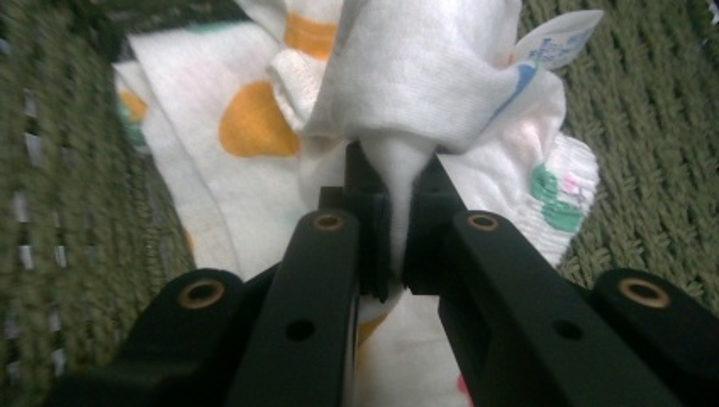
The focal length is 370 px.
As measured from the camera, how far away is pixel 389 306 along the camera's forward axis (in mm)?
98

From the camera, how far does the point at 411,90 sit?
87 mm

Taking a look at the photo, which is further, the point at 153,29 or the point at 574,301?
the point at 153,29

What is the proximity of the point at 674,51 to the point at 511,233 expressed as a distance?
0.14 metres

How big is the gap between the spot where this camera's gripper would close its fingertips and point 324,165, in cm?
1.7

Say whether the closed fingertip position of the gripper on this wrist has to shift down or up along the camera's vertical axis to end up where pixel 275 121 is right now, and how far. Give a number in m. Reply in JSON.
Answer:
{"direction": "up", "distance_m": 0.024}

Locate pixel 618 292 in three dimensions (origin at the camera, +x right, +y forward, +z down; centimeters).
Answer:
(4.3, 6.1, 1.5)

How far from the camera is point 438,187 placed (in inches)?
3.51

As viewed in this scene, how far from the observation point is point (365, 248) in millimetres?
88

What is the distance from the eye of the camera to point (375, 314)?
9.8 cm

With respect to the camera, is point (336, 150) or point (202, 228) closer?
point (336, 150)

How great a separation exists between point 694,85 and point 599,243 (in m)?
0.08

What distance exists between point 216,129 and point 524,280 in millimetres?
108

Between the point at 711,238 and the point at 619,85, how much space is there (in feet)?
0.23

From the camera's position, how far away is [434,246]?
0.09 m

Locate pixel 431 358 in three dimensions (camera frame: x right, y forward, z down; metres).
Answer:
(0.022, 0.112, 0.047)

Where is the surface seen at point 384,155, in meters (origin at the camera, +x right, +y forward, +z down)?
(0.006, 0.093, -0.012)

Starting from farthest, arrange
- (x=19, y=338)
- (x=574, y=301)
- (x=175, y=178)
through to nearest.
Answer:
(x=175, y=178) > (x=19, y=338) > (x=574, y=301)

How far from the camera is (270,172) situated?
0.442ft

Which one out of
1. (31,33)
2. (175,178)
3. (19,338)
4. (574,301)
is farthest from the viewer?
(175,178)

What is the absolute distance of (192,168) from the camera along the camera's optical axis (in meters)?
0.13

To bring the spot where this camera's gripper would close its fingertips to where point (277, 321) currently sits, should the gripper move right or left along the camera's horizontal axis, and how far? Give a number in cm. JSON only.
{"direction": "left", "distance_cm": 1.7}

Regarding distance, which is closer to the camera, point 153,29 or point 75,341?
point 75,341

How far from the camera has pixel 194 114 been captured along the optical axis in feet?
0.41

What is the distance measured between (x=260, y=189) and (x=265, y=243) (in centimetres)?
2.0

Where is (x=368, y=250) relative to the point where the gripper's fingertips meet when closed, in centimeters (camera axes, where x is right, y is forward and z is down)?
(-0.3, -2.0, 1.6)

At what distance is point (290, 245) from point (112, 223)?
0.268 ft
